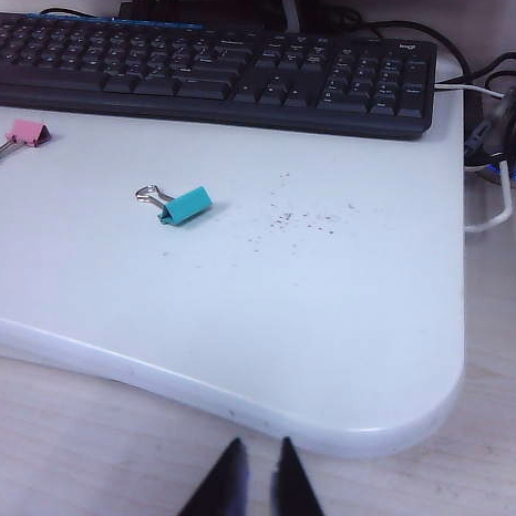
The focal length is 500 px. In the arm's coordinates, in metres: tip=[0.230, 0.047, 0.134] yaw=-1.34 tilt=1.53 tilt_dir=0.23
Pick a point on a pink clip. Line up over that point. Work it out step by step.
Pink clip: at (28, 134)
Going straight down, the gripper lands: below the picture
Error right in the picture ≈ -0.190 m
Error up in the picture ≈ 0.270 m
Picture right, in the arm's axes = (cos(yaw), sin(yaw)) = (cos(-1.34), sin(-1.34)) = (0.229, -0.973)
Picture up, in the arm's axes = (-sin(yaw), cos(yaw)) = (0.973, 0.229)
Move = error right × picture right + error up × picture up = -0.190 × (0.229, -0.973) + 0.270 × (0.973, 0.229) = (0.219, 0.247) m
New position = tip + move = (0.230, 0.047) + (0.219, 0.247) = (0.449, 0.294) m
Distance to move = √(0.219² + 0.247²) = 0.330 m
Lined up to begin with (within 0.02 m)? 0.330 ≥ 0.02, so no
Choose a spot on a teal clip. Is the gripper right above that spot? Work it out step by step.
Teal clip: at (183, 204)
Going straight down, the gripper lands: below the picture
Error right in the picture ≈ -0.064 m
Error up in the picture ≈ 0.181 m
Picture right, in the arm's axes = (cos(yaw), sin(yaw)) = (cos(-1.34), sin(-1.34)) = (0.229, -0.973)
Picture up, in the arm's axes = (-sin(yaw), cos(yaw)) = (0.973, 0.229)
Move = error right × picture right + error up × picture up = -0.064 × (0.229, -0.973) + 0.181 × (0.973, 0.229) = (0.161, 0.104) m
New position = tip + move = (0.230, 0.047) + (0.161, 0.104) = (0.391, 0.151) m
Distance to move = √(0.161² + 0.104²) = 0.192 m
Lined up (within 0.02 m)? 0.192 ≥ 0.02, so no
